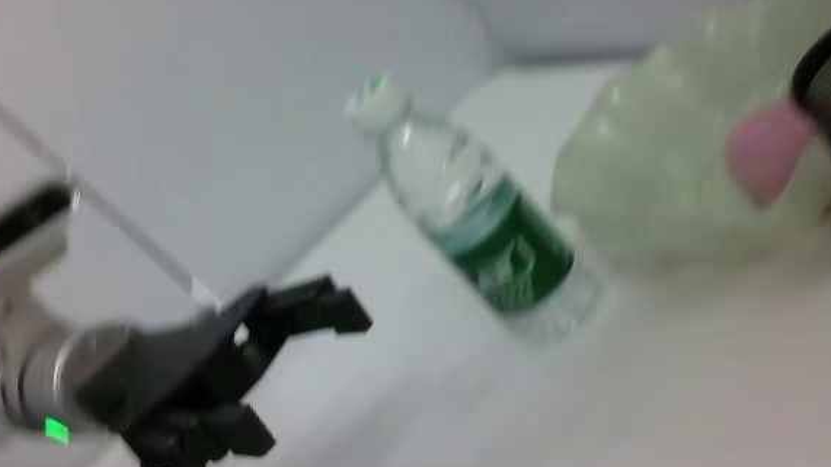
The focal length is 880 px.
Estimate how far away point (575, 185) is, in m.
0.518
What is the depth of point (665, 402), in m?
0.405
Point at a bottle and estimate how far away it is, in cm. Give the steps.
Pixel: (446, 179)
Opposite edges: (363, 87), (574, 327)
Size in pixels = √((574 - 363)² + (327 - 87)²) = 320 px
Real size ≈ 17.8 cm
Depth = focal length · real size / size in pixels = 880 · 17.8 / 320 = 49.0 cm
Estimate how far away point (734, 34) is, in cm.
54.4
